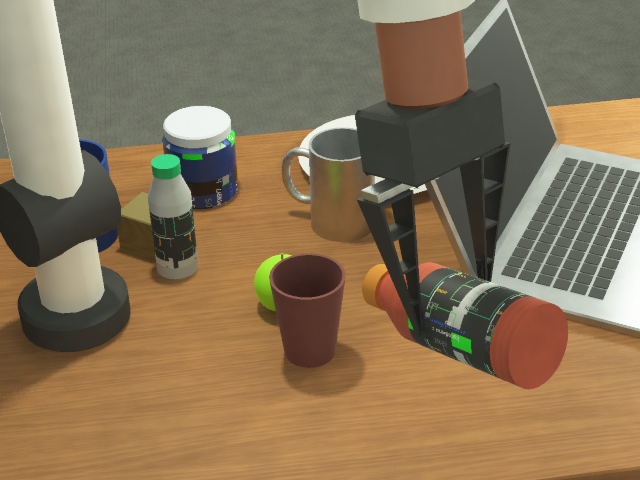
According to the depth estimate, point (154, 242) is 1.25m from the camera.
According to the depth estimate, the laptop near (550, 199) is 1.36m from the camera.
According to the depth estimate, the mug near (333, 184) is 1.27m from the camera.
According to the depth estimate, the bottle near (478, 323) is 0.68m from the camera.
